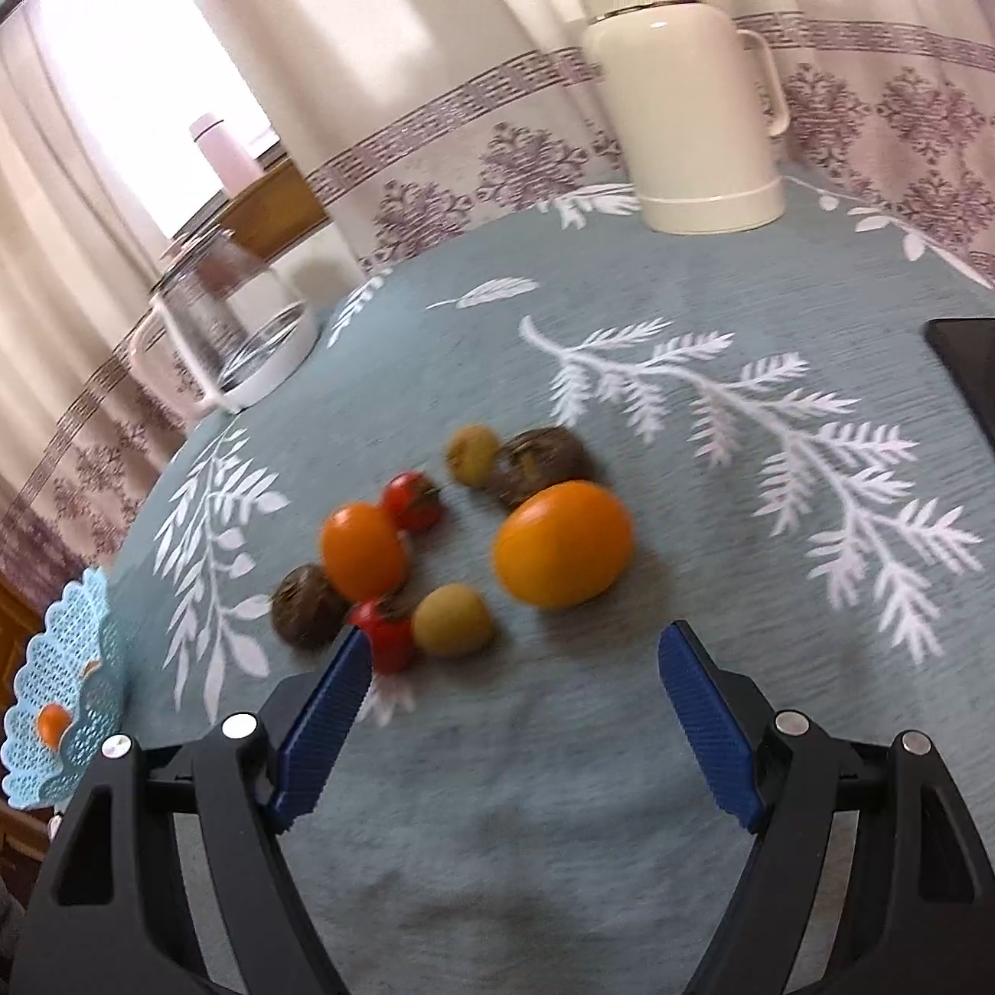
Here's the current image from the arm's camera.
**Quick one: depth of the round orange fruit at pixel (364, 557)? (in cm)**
Roughly 17.6 centimeters.

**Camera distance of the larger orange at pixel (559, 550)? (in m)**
Roughly 0.137 meters.

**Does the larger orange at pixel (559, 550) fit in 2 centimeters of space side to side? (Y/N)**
N.

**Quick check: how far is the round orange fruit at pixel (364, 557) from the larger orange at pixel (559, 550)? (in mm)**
Roughly 81 millimeters.

